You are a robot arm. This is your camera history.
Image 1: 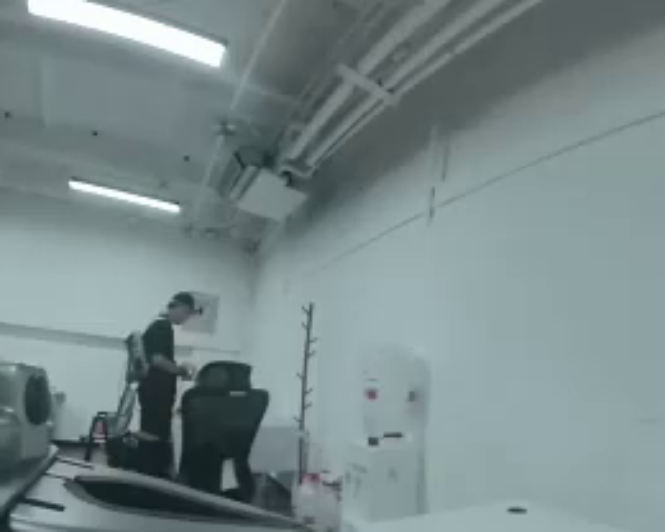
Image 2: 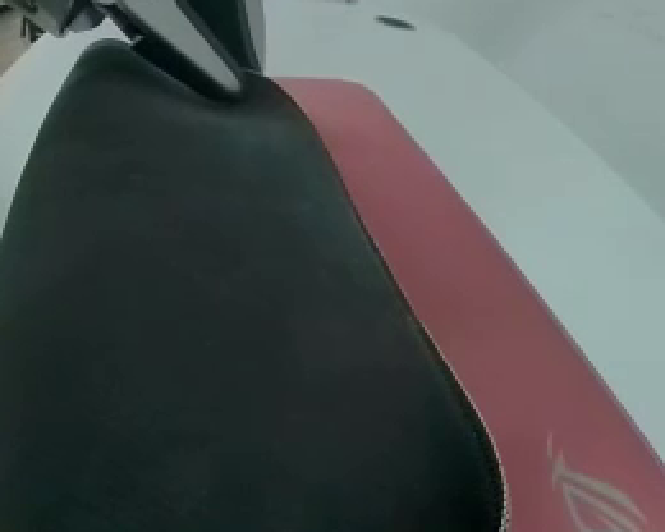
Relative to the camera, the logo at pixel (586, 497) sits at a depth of 0.11 m.
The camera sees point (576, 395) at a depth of 0.14 m.
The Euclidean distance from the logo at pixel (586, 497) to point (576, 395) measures 0.05 m.
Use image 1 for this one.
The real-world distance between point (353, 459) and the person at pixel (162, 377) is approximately 2.16 m.
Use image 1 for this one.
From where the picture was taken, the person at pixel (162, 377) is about 3.31 m away.
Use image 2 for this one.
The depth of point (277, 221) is 0.18 m.
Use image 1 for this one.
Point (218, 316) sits 5.33 m from the camera.
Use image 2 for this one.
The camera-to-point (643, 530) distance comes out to 0.09 m.
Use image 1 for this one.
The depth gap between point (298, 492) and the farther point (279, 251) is 2.46 m.
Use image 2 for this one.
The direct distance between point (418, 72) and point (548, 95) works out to 0.32 m.
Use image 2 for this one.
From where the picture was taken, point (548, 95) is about 0.59 m away.
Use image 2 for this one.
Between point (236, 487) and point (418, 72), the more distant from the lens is point (418, 72).
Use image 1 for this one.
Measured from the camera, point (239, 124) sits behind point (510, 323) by 2.10 m.
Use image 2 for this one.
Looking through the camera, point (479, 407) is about 0.14 m away.
